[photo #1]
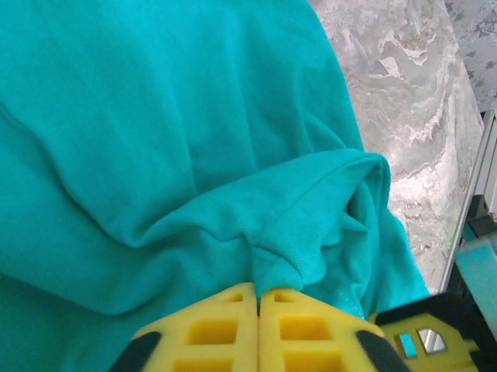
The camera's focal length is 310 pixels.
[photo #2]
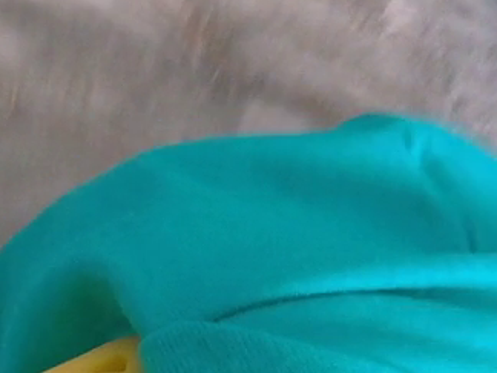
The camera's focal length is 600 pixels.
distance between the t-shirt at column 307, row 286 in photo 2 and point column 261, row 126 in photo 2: 22.7 centimeters
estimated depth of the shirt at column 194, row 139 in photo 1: 13.0 centimeters
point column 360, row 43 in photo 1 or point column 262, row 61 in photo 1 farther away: point column 360, row 43 in photo 1
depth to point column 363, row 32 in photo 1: 25.4 centimeters
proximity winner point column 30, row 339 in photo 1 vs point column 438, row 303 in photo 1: point column 30, row 339 in photo 1
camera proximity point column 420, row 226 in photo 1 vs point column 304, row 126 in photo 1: point column 304, row 126 in photo 1
